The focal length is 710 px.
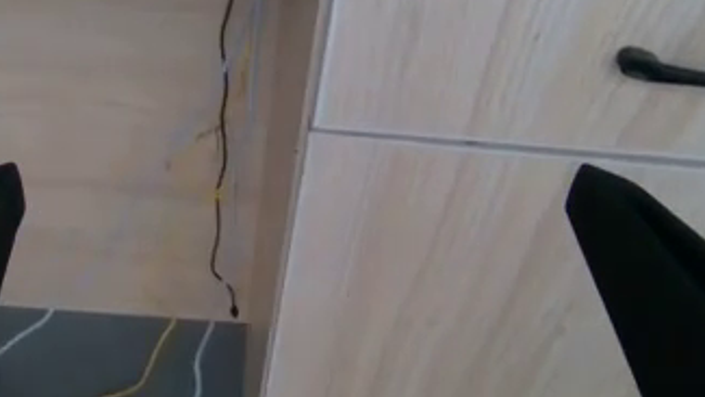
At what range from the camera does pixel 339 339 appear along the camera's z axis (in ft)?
1.882

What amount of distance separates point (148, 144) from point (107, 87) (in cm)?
10.6

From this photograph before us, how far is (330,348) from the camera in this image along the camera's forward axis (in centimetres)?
58.2

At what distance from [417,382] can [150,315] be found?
2.515 ft

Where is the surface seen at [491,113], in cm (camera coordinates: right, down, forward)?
(7.9, -4.9, 44.0)

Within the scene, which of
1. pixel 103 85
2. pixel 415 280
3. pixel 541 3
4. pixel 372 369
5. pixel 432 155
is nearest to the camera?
pixel 541 3

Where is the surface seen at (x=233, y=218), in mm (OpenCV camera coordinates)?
(-186, 31, 1112)

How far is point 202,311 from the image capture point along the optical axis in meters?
1.270

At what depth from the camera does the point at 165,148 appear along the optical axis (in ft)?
3.397

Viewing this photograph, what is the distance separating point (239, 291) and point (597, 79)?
0.886m

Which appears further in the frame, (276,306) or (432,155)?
(276,306)

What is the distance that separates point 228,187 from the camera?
3.501 feet

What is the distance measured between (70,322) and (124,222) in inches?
9.45

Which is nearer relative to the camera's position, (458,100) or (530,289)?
(458,100)

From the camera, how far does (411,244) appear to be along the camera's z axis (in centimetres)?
50.7

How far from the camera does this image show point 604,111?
446 millimetres

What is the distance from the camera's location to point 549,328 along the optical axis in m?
0.581

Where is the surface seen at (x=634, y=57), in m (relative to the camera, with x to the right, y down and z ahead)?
(0.148, -0.075, 0.415)

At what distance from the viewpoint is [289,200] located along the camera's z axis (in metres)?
0.485

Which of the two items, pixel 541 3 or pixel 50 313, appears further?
pixel 50 313

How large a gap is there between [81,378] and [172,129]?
1.519 feet

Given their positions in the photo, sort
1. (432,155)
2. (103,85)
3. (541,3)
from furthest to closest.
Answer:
(103,85)
(432,155)
(541,3)

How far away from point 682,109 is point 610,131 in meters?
0.039
